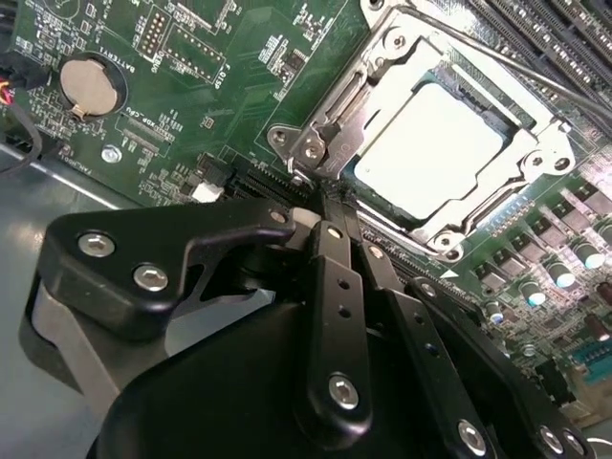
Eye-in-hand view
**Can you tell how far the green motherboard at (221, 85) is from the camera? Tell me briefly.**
The camera is 13.6 cm from the green motherboard at (221, 85).

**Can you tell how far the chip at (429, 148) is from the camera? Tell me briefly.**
The camera is 13.6 cm from the chip at (429, 148).

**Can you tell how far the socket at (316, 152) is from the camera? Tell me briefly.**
The camera is 14.3 cm from the socket at (316, 152).

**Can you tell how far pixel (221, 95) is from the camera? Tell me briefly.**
The camera is 13.8 cm from pixel (221, 95).

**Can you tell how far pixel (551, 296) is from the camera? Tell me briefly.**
The camera is 18.3 cm from pixel (551, 296).

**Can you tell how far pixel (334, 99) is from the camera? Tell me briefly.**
The camera is 13.2 cm from pixel (334, 99).

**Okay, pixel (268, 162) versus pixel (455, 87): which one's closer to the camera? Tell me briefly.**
Pixel (455, 87).

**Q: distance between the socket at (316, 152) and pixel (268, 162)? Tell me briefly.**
They're about 2.1 cm apart.

